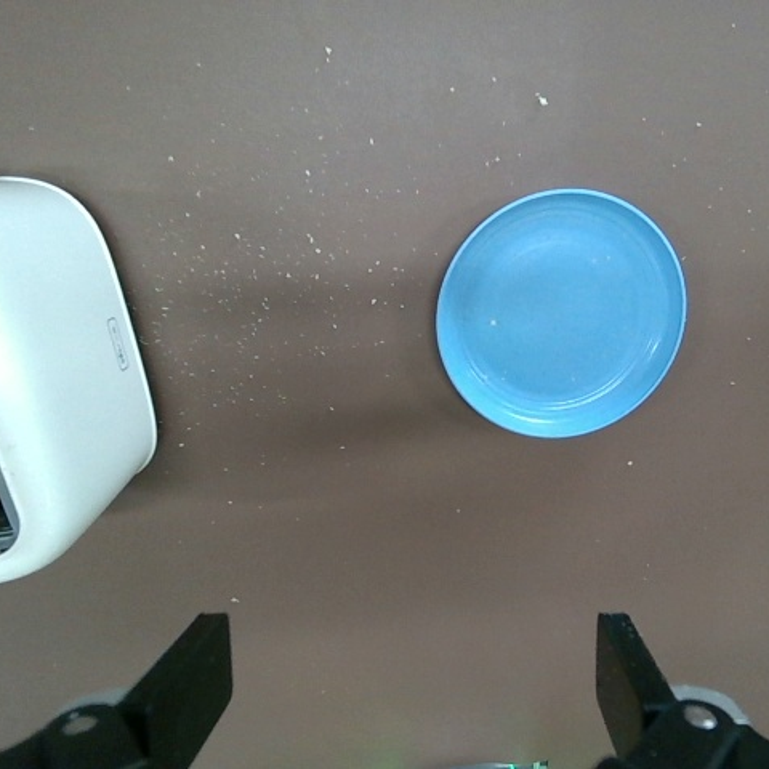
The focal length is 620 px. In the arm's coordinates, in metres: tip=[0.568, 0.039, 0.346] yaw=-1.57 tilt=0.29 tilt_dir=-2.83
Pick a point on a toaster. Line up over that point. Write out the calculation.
Toaster: at (45, 412)
Going straight down, the gripper lands at: (400, 311)
Offset right in the picture ≈ -0.199 m
Offset up in the picture ≈ -0.012 m
Picture right, in the arm's axes = (cos(yaw), sin(yaw)) = (cos(-1.57), sin(-1.57)) = (0.001, -1.000)
Picture up, in the arm's axes = (-sin(yaw), cos(yaw)) = (1.000, 0.001)
Move = offset right × picture right + offset up × picture up = -0.199 × (0.001, -1.000) + (-0.012) × (1.000, 0.001) = (-0.012, 0.199) m
New position = tip + move = (0.568, 0.039) + (-0.012, 0.199) = (0.556, 0.238) m
Distance to move = √((-0.012)² + 0.199²) = 0.199 m
Lined up before moving (within 0.02 m)? 0.199 ≥ 0.02, so no
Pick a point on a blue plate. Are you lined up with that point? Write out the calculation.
Blue plate: at (563, 295)
Going straight down, the gripper lands at: (400, 311)
Offset right in the picture ≈ 0.131 m
Offset up in the picture ≈ 0.008 m
Picture right, in the arm's axes = (cos(yaw), sin(yaw)) = (cos(-1.57), sin(-1.57)) = (0.001, -1.000)
Picture up, in the arm's axes = (-sin(yaw), cos(yaw)) = (1.000, 0.001)
Move = offset right × picture right + offset up × picture up = 0.131 × (0.001, -1.000) + 0.008 × (1.000, 0.001) = (0.008, -0.131) m
New position = tip + move = (0.568, 0.039) + (0.008, -0.131) = (0.576, -0.092) m
Distance to move = √(0.008² + (-0.131)²) = 0.131 m
Lined up (within 0.02 m)? 0.131 ≥ 0.02, so no
